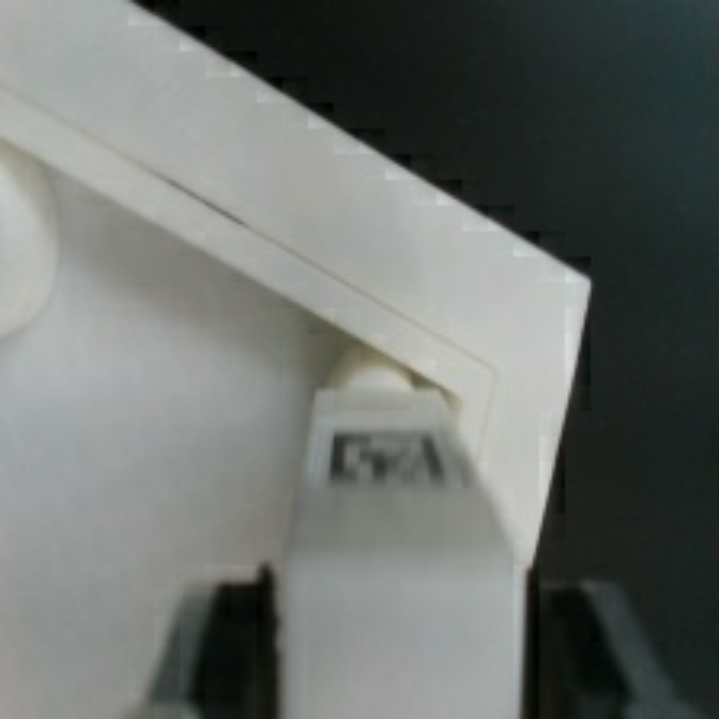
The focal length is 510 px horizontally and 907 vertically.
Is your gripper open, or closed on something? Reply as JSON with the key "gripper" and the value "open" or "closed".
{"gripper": "closed"}

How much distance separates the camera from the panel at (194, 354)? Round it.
~6 inches.

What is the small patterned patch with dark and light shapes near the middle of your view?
It looks like a printed fiducial marker, the kind used for tracking objects.

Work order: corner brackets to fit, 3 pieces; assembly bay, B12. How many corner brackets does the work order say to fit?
The work order says to fit 3 pieces.

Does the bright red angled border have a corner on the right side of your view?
There is an angled border with a corner on the right, but it is white, not red.

